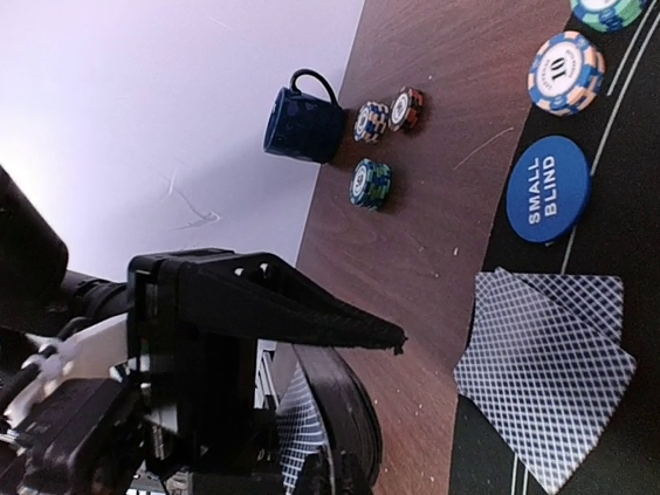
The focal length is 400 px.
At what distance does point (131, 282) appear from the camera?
134 mm

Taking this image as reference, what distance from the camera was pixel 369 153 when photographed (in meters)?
0.385

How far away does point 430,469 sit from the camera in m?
0.194

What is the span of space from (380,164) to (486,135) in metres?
0.129

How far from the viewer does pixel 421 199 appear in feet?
0.895

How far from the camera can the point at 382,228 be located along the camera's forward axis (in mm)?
324

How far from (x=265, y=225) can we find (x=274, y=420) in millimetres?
471

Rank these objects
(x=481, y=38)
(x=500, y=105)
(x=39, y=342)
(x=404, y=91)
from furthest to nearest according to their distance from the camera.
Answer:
(x=404, y=91) > (x=481, y=38) > (x=500, y=105) > (x=39, y=342)

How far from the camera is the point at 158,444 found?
140 millimetres

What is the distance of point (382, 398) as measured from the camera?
26.5 centimetres

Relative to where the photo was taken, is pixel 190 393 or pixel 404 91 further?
pixel 404 91

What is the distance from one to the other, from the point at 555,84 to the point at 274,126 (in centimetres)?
36.3

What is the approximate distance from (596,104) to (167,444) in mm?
229

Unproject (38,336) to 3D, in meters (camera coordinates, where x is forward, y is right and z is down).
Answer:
(0.158, -0.146, 0.044)

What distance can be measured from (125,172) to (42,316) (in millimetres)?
463

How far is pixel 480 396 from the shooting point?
6.56 inches

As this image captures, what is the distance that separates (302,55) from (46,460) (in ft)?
2.041

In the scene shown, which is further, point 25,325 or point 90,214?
point 90,214

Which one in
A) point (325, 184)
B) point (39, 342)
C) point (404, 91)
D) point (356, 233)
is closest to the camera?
point (39, 342)

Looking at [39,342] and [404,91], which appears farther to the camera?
[404,91]

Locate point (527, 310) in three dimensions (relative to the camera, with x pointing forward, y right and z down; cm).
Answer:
(15.1, 8.3, 2.6)

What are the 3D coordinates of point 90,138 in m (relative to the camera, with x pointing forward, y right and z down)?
(0.524, -0.370, -0.171)

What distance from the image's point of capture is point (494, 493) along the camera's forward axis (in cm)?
14.3
